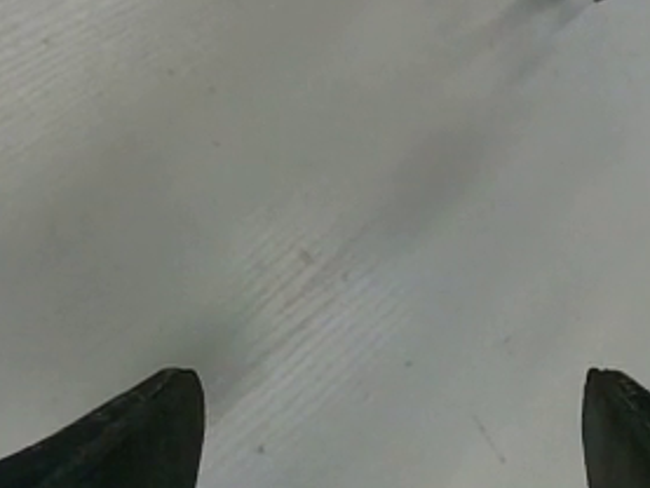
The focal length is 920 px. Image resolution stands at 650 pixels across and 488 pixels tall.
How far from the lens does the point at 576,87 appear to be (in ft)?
1.490

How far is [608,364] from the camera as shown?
1.476ft

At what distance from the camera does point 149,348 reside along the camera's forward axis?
0.336 m

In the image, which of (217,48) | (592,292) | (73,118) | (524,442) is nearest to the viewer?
(73,118)

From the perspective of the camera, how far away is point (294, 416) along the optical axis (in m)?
0.362

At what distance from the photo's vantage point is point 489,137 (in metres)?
0.423

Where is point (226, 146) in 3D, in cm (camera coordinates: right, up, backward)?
(-3.7, 3.7, -35.8)

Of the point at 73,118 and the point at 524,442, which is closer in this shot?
the point at 73,118

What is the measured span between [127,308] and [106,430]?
0.223 m

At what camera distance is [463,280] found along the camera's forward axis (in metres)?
0.409

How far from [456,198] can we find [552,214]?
0.060 metres

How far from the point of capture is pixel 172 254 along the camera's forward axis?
344mm

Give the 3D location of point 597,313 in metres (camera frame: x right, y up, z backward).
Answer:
(0.137, -0.035, -0.449)

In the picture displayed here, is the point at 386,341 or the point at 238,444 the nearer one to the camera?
the point at 238,444

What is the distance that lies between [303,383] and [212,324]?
4.5 cm

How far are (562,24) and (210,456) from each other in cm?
27.1

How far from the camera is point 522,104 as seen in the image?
43.5 cm

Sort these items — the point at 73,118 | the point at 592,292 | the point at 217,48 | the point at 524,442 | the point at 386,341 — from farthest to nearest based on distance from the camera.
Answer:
the point at 592,292, the point at 524,442, the point at 386,341, the point at 217,48, the point at 73,118

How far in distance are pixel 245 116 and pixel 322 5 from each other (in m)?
0.061

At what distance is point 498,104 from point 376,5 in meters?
0.075

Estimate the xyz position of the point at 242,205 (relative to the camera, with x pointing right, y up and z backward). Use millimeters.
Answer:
(-31, 15, -360)

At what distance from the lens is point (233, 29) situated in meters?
0.364
